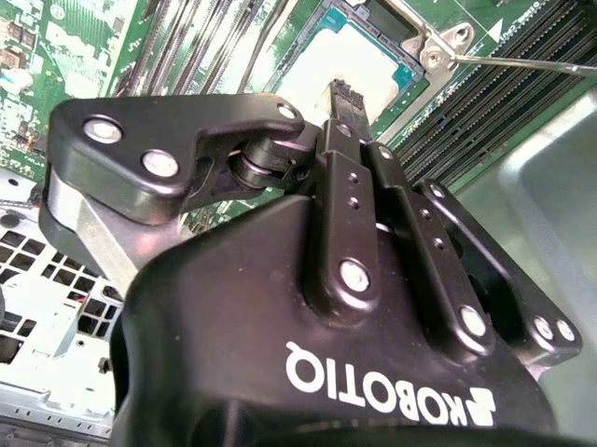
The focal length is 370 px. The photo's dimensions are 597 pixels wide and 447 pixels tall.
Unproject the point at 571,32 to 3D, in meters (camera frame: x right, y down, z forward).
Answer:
(0.106, -0.074, 0.142)

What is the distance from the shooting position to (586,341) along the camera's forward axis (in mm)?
123

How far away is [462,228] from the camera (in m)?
0.102

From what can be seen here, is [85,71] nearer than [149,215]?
No

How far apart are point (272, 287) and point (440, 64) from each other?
0.134 m

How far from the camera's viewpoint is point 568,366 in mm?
123

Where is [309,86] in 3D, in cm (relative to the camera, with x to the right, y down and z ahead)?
(0.5, -5.7, 15.5)

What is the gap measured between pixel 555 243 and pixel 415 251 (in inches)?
4.01

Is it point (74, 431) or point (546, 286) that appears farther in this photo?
point (74, 431)

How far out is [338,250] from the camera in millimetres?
65

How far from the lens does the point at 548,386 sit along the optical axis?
0.125 m

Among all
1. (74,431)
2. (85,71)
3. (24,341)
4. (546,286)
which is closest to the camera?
(546,286)

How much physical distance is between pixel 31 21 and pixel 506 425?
0.206m

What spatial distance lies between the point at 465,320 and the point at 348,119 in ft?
0.276

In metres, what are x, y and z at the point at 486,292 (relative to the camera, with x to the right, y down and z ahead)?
(0.049, 0.018, 0.096)

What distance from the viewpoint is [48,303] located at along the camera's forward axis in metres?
0.233

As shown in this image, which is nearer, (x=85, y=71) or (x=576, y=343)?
(x=576, y=343)

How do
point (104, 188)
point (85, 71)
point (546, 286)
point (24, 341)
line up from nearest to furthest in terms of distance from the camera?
point (104, 188), point (546, 286), point (85, 71), point (24, 341)

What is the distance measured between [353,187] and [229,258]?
1.45 inches

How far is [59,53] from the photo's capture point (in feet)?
0.522

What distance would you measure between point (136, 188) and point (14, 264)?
232 mm

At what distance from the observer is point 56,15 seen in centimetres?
14.9

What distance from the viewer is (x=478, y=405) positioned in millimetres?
62
